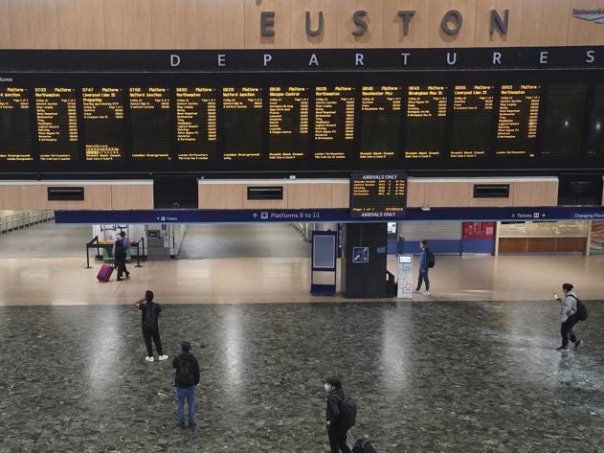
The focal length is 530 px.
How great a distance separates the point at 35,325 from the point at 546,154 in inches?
539

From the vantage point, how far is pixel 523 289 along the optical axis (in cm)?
1748

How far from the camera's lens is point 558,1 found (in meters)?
13.5

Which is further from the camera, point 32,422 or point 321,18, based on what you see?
point 321,18

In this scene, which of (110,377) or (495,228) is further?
(495,228)

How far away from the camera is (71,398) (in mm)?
9326

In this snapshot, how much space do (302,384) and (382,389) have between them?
149cm

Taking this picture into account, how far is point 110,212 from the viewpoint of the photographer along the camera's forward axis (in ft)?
45.9

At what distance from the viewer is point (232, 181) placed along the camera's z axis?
45.7ft

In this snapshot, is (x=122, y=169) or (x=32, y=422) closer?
(x=32, y=422)

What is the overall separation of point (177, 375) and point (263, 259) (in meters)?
14.2

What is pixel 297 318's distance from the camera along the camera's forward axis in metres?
14.2

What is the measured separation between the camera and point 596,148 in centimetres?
1366

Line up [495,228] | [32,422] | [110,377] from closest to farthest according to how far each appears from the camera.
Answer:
[32,422], [110,377], [495,228]

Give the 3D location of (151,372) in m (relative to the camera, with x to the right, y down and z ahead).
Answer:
(-3.02, 2.92, 10.52)

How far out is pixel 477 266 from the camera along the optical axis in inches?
831

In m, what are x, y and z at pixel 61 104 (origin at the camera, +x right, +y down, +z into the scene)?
(-5.89, -2.98, 12.85)

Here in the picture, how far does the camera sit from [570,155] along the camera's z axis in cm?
1373

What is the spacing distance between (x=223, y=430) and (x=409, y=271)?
30.0ft

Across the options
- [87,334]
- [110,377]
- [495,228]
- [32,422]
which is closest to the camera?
[32,422]

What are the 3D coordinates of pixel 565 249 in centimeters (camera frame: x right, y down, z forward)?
(1140, 100, 2344)

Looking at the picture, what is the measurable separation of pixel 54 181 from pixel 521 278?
15.5 m

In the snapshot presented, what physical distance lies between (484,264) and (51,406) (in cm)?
1711
